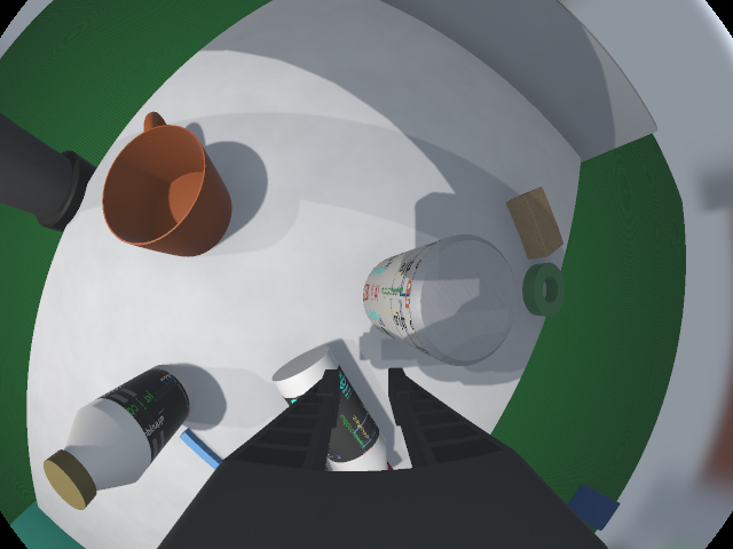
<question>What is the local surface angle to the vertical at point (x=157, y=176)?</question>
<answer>~2 deg</answer>
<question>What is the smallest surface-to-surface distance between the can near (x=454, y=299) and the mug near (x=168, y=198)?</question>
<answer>~12.7 cm</answer>
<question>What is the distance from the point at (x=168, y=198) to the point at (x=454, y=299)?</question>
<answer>~24.4 cm</answer>
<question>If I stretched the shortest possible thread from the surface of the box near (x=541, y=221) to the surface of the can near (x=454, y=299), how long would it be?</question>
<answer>~13.0 cm</answer>
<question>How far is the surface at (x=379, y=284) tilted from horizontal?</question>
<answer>~90 deg</answer>
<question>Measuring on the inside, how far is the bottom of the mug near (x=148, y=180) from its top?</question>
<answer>~7.7 cm</answer>
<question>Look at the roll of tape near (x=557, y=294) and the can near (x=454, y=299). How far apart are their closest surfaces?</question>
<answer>~11.8 cm</answer>
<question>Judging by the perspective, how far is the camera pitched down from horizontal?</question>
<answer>~76 deg</answer>
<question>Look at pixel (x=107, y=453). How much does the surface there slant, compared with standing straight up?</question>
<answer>~26 deg</answer>
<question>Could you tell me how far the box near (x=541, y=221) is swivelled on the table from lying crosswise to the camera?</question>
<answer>~64 deg</answer>
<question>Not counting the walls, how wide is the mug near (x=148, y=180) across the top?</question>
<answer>~8.0 cm</answer>
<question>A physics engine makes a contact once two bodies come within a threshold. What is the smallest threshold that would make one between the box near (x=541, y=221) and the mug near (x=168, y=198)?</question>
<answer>~28.8 cm</answer>
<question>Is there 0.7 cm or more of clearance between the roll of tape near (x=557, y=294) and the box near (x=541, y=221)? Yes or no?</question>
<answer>Yes</answer>
